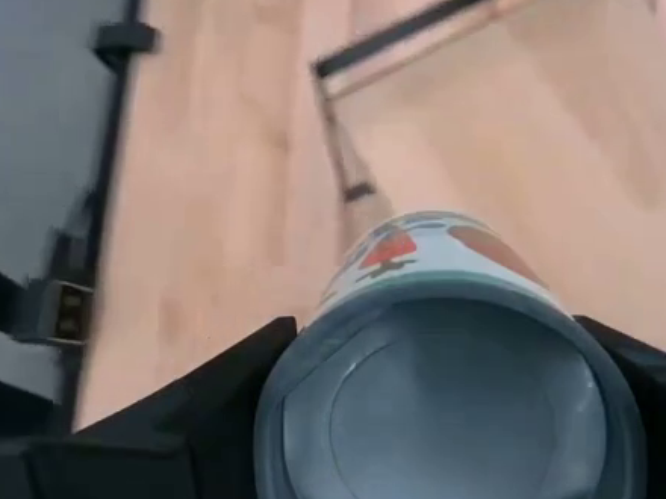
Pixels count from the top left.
the spot at (453, 139) z-depth - 26.4 cm
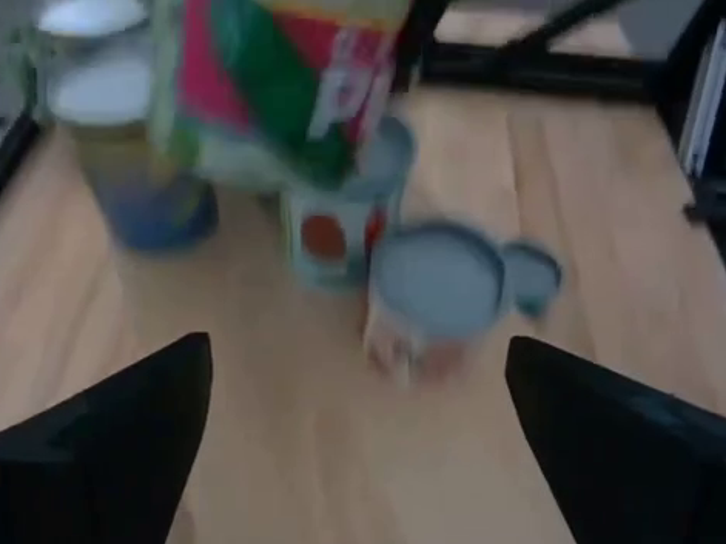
the spot at (675, 387) z-depth - 43.6 cm
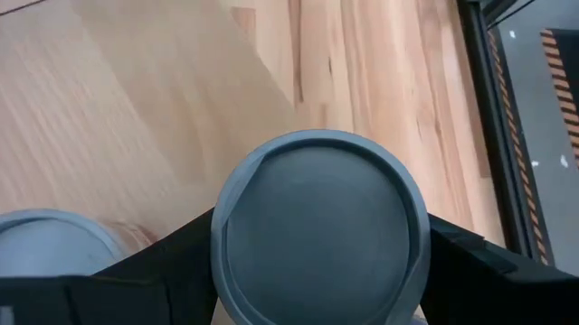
the spot at (541, 21) z-depth - 172.7 cm
